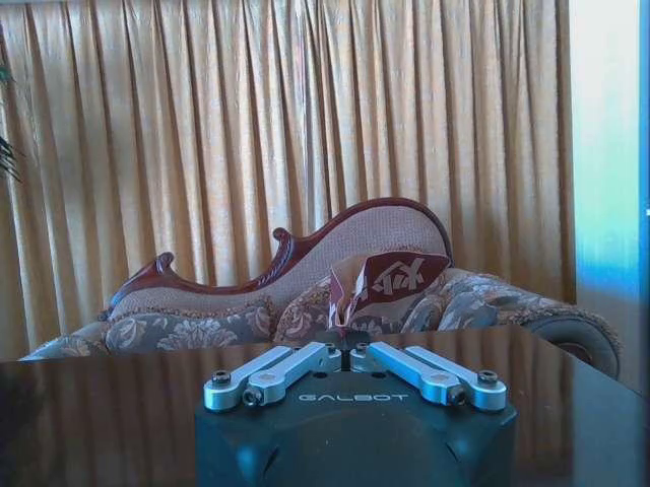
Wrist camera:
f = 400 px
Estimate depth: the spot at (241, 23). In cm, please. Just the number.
232.5

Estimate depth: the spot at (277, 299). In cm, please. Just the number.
183.3

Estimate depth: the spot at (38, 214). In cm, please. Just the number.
237.6

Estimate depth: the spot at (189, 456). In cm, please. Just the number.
40.5

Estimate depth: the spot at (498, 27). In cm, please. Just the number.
239.5

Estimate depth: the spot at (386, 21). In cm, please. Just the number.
238.0

